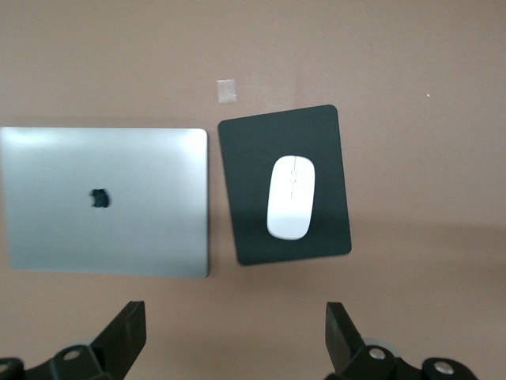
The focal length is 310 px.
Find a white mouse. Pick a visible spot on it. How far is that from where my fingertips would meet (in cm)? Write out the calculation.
Where the fingertips would meet: at (236, 309), depth ~ 16.4 cm
White mouse: at (292, 180), depth ~ 42.0 cm
Forward = object depth - fingertip depth = 42.0 - 16.4 = 25.6 cm
Right of the fingertips ~ 6.1 cm
Down from the fingertips ~ -8.0 cm
Total distance = sqrt(forward**2 + right**2 + down**2) = sqrt(25.6**2 + 6.1**2 + (-8.0)**2) = 27.5 cm
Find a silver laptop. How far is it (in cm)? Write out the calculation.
Position in the image: (100, 199)
Edge pixels: (5, 201), (207, 203)
Size in the image = sqrt((207 - 5)**2 + (203 - 201)**2) = 202 px
Real size ~ 30.2 cm
Depth = focal length * real size / size in the image = 310 * 30.2 / 202 = 46.3 cm
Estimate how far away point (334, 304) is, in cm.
14.1
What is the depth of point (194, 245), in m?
0.434
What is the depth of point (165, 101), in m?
0.423
